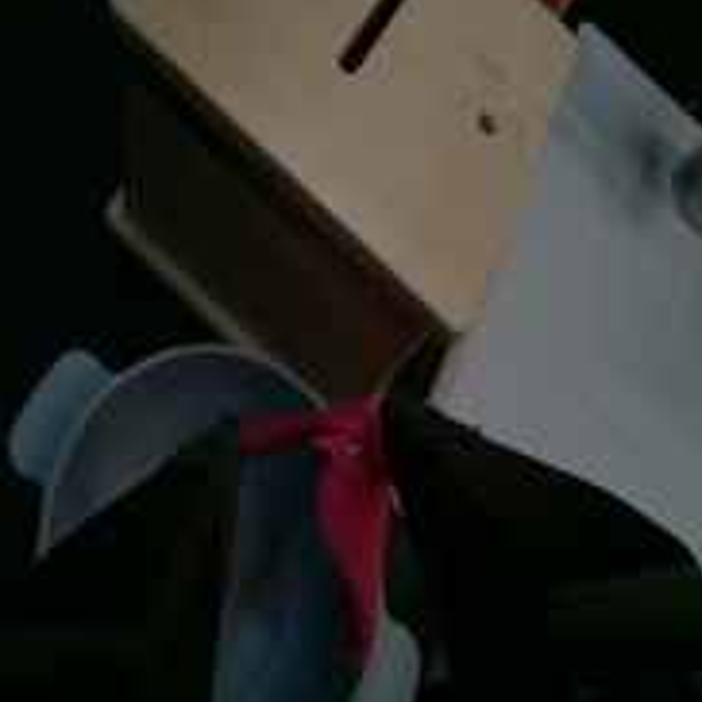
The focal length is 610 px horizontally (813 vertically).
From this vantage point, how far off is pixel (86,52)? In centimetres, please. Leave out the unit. 30.4
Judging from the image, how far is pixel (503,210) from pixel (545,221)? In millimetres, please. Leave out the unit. 157
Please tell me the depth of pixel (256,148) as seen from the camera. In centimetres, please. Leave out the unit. 20.0
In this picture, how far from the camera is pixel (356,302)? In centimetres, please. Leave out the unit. 22.8
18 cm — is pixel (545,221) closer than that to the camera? No
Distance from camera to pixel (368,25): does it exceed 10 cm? Yes
